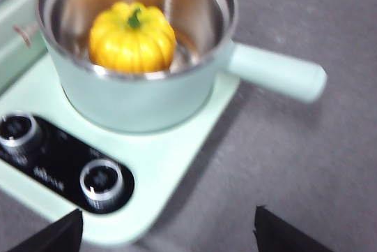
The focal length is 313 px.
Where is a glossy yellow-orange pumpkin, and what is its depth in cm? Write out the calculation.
Pixel: (132, 38)
Opposite edges: (89, 37), (176, 37)
Span in the image = 176 - 89 = 87 px
Physical span ≈ 7.9 cm
Depth = focal length × physical span / span in the image = 313 × 7.9 / 87 = 28.4 cm
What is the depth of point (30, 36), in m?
0.295
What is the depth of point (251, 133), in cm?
36.4
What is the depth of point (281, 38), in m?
0.435
